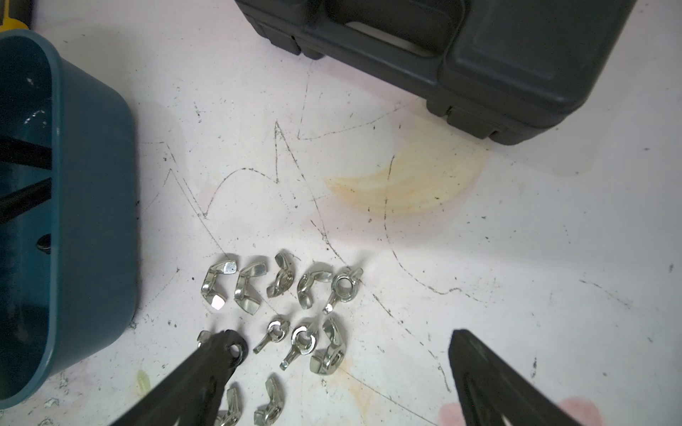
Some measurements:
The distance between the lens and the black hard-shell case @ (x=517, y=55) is 11.7 cm.
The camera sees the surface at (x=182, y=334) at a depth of 20.6 cm.
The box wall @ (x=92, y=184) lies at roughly 17.8 cm from the camera.
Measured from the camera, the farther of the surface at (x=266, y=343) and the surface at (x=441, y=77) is the surface at (x=266, y=343).
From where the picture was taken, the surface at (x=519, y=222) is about 17.0 cm away.
